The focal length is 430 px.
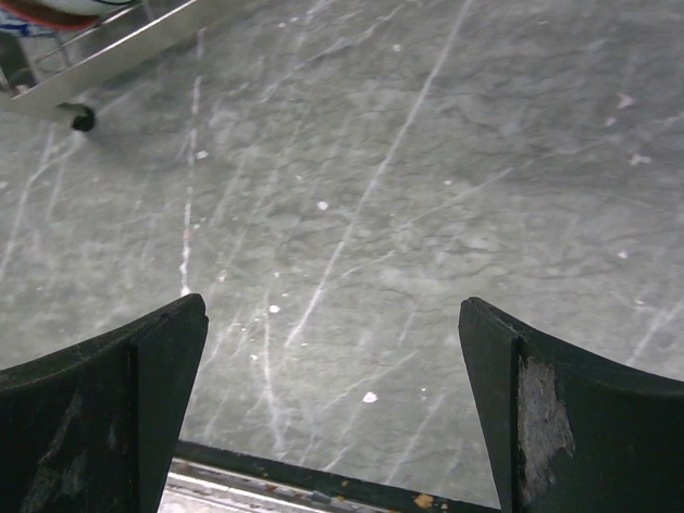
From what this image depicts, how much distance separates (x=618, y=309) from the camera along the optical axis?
12.02 inches

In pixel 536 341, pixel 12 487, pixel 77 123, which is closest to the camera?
pixel 12 487

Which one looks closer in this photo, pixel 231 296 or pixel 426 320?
pixel 426 320

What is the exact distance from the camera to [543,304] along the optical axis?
315 millimetres

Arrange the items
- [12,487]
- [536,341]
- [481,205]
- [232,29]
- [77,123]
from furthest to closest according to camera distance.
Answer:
[77,123], [232,29], [481,205], [536,341], [12,487]

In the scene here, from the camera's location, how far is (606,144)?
0.297 meters

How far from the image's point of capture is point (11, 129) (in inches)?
15.50

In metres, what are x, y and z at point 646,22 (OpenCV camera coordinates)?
(0.209, -0.161, 0.286)

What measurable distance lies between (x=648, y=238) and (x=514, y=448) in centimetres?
27.1

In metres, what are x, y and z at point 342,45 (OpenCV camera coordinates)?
(0.000, -0.163, 0.327)

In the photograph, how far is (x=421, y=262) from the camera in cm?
33.0

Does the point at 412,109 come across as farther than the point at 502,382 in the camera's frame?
Yes

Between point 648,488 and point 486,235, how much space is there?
0.891ft

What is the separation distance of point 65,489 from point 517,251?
30.2 cm

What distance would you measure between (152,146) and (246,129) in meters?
0.087

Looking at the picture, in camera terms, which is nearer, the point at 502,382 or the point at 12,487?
the point at 12,487

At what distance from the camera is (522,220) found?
1.027 ft

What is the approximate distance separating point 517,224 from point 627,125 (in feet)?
0.331

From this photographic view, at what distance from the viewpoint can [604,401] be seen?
2.53 inches

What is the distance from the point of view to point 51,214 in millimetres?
393

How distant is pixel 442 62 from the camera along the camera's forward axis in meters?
0.314

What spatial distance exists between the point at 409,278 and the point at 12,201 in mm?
374

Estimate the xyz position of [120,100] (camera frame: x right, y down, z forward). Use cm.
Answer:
(-19.2, -13.5, 36.9)
